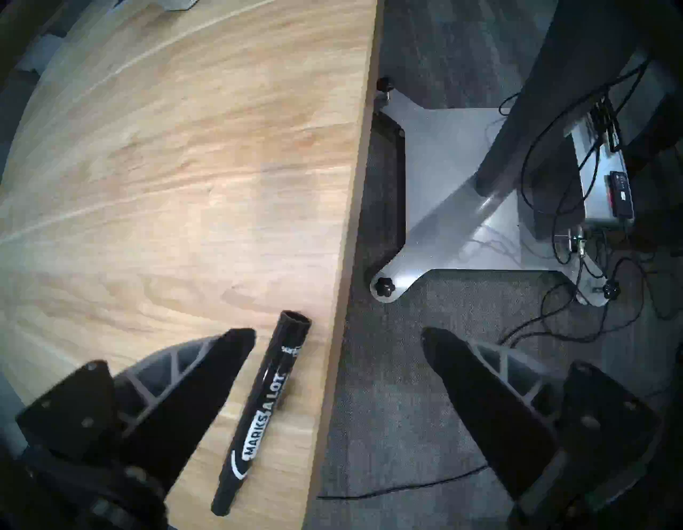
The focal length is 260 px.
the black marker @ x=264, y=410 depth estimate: 0.146 m.
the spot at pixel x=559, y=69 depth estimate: 0.274 m.
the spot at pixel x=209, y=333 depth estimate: 0.177 m.
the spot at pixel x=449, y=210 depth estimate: 0.782 m.
